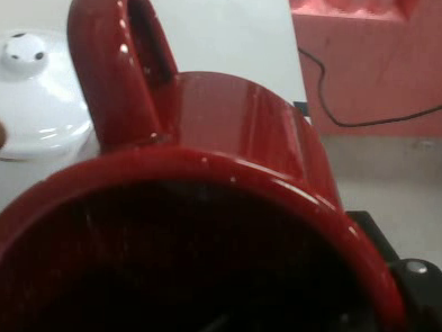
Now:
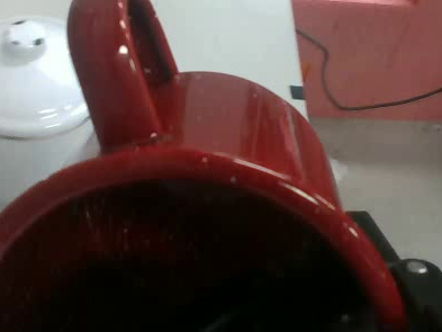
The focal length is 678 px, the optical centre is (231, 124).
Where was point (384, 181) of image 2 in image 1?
[375, 199]
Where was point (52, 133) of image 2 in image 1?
[51, 155]
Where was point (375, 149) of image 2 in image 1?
[365, 165]
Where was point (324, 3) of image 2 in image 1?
[315, 19]
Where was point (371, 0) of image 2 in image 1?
[363, 15]
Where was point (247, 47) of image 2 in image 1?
[249, 62]
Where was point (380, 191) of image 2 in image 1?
[372, 209]
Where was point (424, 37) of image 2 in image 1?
[415, 53]
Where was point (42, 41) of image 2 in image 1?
[43, 55]
